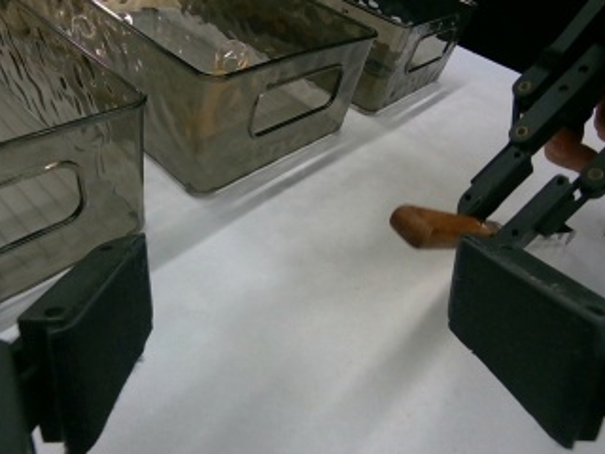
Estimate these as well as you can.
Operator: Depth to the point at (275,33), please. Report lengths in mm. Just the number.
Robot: 335
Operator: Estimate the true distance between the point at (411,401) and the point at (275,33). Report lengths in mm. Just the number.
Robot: 288
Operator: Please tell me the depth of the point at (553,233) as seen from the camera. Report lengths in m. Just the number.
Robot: 0.188
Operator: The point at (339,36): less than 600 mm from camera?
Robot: yes
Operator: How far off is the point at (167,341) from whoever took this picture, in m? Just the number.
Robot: 0.172
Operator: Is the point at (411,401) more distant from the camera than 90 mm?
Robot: yes
